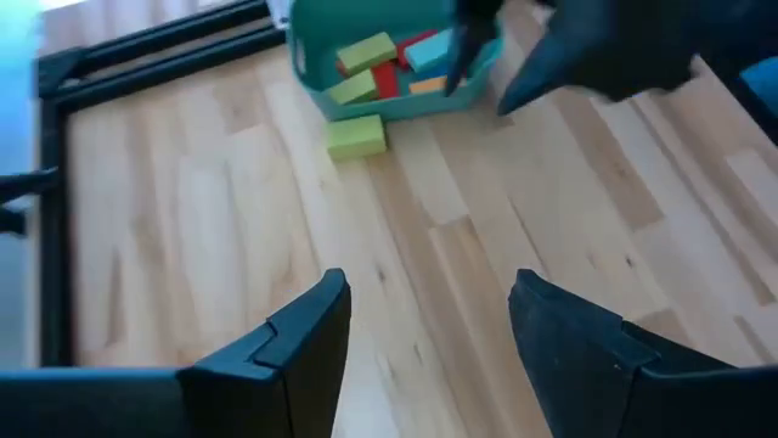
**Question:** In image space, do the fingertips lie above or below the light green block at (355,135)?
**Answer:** Below.

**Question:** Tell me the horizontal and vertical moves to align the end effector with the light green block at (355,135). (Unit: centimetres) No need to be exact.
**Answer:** 5 centimetres left and 0 centimetres up.

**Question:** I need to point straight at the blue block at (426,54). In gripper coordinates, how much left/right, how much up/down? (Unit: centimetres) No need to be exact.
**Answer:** 3 centimetres right and 8 centimetres up.

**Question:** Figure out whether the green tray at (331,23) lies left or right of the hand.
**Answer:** Left.

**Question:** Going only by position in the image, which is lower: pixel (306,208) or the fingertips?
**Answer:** The fingertips.

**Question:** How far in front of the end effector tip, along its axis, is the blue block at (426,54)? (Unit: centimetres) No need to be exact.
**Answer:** ~38 centimetres.

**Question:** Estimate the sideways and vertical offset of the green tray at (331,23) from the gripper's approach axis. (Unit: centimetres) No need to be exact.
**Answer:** 8 centimetres left and 12 centimetres up.

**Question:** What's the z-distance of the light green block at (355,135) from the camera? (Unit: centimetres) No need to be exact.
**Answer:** ~40 centimetres.

